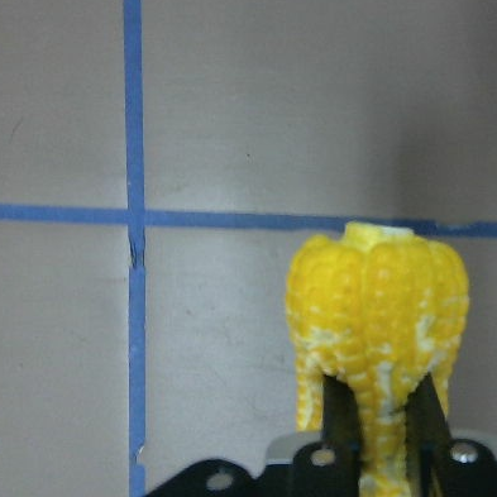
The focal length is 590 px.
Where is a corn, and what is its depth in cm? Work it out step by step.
Position in the image: (378, 302)
Opposite edges: (296, 351), (451, 372)
Apparent span = sqrt((451 - 296)^2 + (372 - 351)^2) = 156 px
Real span: about 4.0 cm
Depth = focal length * real span / apparent span = 590 * 4.0 / 156 = 15.1 cm
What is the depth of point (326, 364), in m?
0.141
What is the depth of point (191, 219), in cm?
34.5
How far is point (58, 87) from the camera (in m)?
0.336
